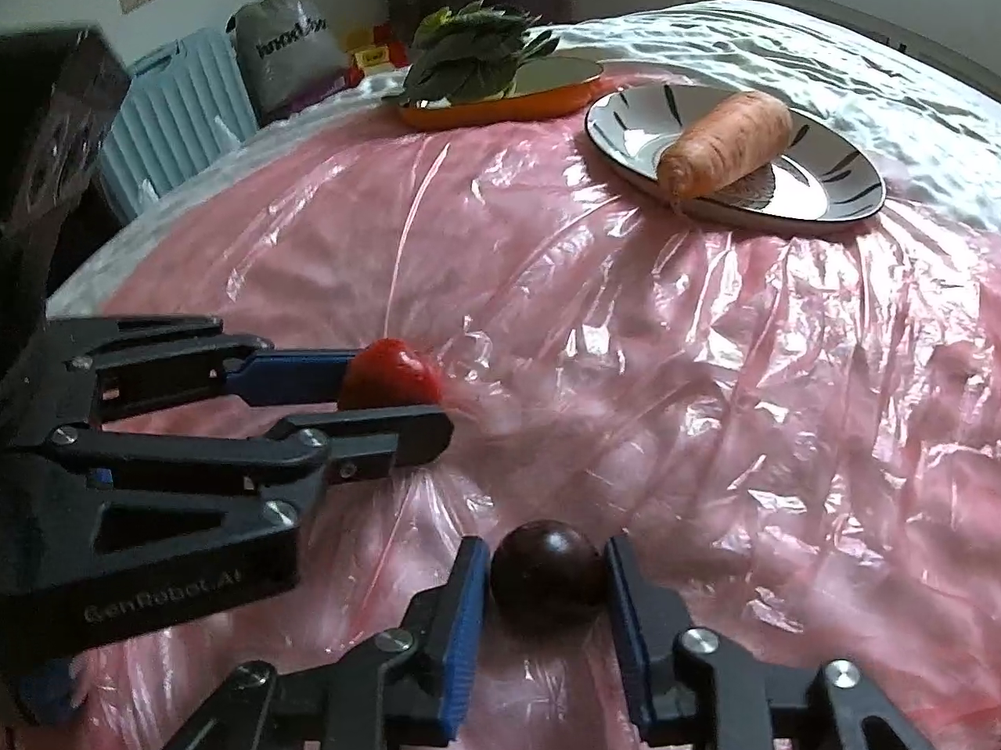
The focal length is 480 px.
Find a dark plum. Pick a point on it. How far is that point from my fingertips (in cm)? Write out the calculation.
Where the fingertips would meet: at (549, 556), depth: about 12.9 cm
Dark plum: at (548, 581), depth: about 10.5 cm
Ahead = object depth - fingertip depth = 10.5 - 12.9 = -2.4 cm
Right of the fingertips: about -0.1 cm
Down from the fingertips: about -0.1 cm
Distance = sqrt(ahead^2 + right^2 + down^2) = sqrt((-2.4)^2 + (-0.1)^2 + (-0.1)^2) = 2.4 cm
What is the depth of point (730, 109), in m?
0.22
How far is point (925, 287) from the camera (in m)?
0.16
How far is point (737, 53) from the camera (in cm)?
35.7
